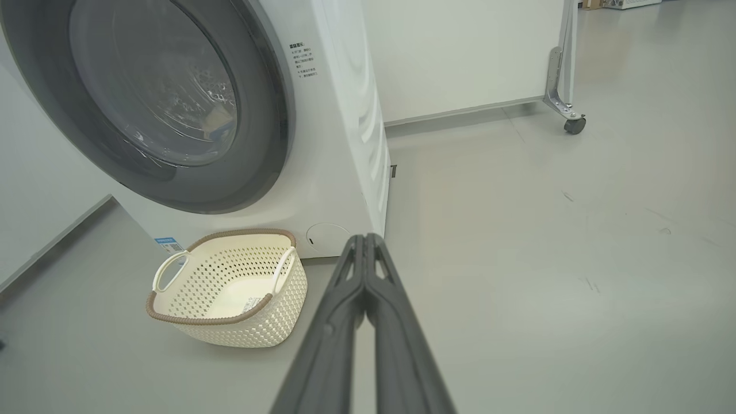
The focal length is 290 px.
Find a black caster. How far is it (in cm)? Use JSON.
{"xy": [576, 124], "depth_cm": 90.8}
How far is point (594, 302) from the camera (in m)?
0.491
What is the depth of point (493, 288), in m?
0.556
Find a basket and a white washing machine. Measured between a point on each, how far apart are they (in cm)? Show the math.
Basket: at (231, 299), depth ≈ 68.0 cm
White washing machine: at (284, 158), depth ≈ 46.9 cm
Gap in the image plane ≈ 35.8 cm
Depth gap = 68.0 − 46.9 = 21.1 cm
Distance = √(gap in the image plane² + depth gap²) = √(35.8² + 21.1²) = 41.6 cm
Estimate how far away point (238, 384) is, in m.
0.517
